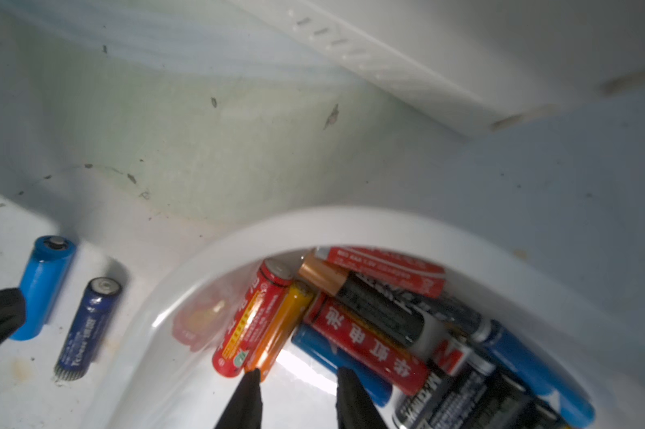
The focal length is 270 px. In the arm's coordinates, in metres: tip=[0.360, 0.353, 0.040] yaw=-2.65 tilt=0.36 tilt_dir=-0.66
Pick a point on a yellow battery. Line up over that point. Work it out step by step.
Yellow battery: pixel (300, 294)
Spot straight below the gripper: (297, 351)
Offset right in the picture ≈ 0.001 m
Offset up in the picture ≈ 0.023 m
Picture right, in the arm's axes = (cos(yaw), sin(yaw)) = (cos(-2.65), sin(-2.65)) = (-0.882, -0.472)
Picture up, in the arm's axes = (-sin(yaw), cos(yaw)) = (0.472, -0.882)
Move = offset right × picture right + offset up × picture up = 0.001 × (-0.882, -0.472) + 0.023 × (0.472, -0.882) = (0.010, -0.021) m
Goal = tip + move = (0.360, 0.353) + (0.010, -0.021) = (0.370, 0.332) m
Distance to move = √(0.010² + (-0.021)²) = 0.023 m
Lined up before moving (within 0.02 m)? 0.023 ≥ 0.02, so no
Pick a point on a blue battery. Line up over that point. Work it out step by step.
Blue battery: pixel (54, 249)
Spot straight below the gripper: (297, 351)
Offset right in the picture ≈ -0.111 m
Offset up in the picture ≈ 0.034 m
Picture right, in the arm's axes = (cos(yaw), sin(yaw)) = (cos(-2.65), sin(-2.65)) = (-0.882, -0.472)
Picture up, in the arm's axes = (-sin(yaw), cos(yaw)) = (0.472, -0.882)
Move = offset right × picture right + offset up × picture up = -0.111 × (-0.882, -0.472) + 0.034 × (0.472, -0.882) = (0.114, 0.022) m
Goal = tip + move = (0.360, 0.353) + (0.114, 0.022) = (0.474, 0.375) m
Distance to move = √(0.114² + 0.022²) = 0.116 m
Lined up before moving (within 0.02 m)? 0.116 ≥ 0.02, so no
